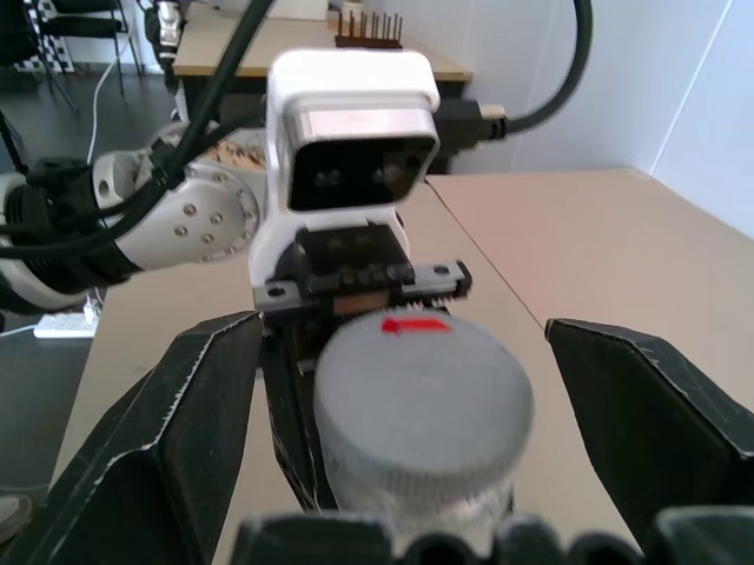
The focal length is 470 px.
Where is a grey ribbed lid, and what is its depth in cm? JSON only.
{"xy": [425, 412], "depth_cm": 9.6}
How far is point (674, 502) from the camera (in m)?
0.07
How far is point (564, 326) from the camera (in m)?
0.10
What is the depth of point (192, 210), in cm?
21.7
